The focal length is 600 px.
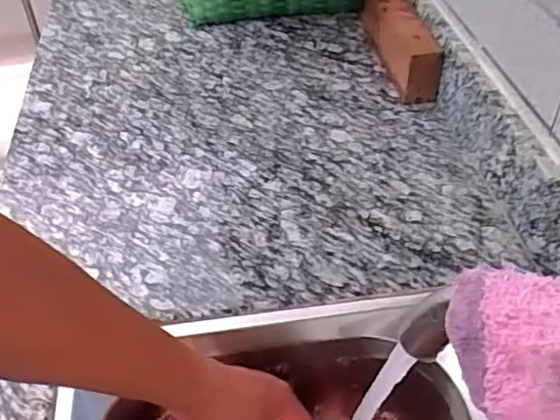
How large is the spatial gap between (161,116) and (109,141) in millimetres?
84

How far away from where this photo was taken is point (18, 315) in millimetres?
393

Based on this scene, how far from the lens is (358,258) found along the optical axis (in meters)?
0.656

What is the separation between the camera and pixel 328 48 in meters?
0.995

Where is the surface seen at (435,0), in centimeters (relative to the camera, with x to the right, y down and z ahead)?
(22.2, -30.0, 85.8)

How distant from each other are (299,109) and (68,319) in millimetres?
535

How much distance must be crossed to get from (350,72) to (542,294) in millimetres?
758

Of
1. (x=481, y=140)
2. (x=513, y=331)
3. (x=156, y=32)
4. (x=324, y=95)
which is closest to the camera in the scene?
(x=513, y=331)

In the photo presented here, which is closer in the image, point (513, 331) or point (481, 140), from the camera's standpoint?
point (513, 331)

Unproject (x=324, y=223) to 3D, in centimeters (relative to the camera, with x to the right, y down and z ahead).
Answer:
(5.2, 1.6, 69.8)

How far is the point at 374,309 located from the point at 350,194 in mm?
177

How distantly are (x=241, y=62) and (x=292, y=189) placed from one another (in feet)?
1.038

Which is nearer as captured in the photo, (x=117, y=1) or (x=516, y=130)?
(x=516, y=130)

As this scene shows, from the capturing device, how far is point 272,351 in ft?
2.003

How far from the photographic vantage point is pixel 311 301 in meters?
0.619

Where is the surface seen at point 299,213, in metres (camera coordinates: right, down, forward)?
(0.023, 0.005, 0.708)

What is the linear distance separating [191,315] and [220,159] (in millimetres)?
255

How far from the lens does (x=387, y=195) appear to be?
72.8 cm

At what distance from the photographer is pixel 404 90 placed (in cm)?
86.2

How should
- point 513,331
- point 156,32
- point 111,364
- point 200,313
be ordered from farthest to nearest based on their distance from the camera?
point 156,32
point 200,313
point 111,364
point 513,331

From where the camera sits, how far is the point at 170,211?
2.355ft

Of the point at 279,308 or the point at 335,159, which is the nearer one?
the point at 279,308

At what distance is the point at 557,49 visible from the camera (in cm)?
57.9
